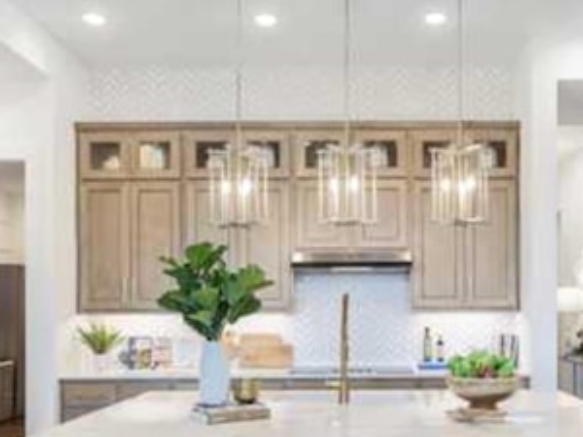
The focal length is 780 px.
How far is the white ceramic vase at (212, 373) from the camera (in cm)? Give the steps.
Opposite edges: (213, 340), (213, 407)
True span ≈ 26.4 cm
Apparent span = 407 − 340 = 67 px
Depth = focal length × true span / apparent span = 780 × 26.4 / 67 = 307.3 cm
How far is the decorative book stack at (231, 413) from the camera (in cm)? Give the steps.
Opposite edges: (194, 414), (270, 410)
True span ≈ 29.4 cm
Apparent span = √((270 − 194)² + (414 − 410)²) = 76 px
Depth = focal length × true span / apparent span = 780 × 29.4 / 76 = 301.7 cm
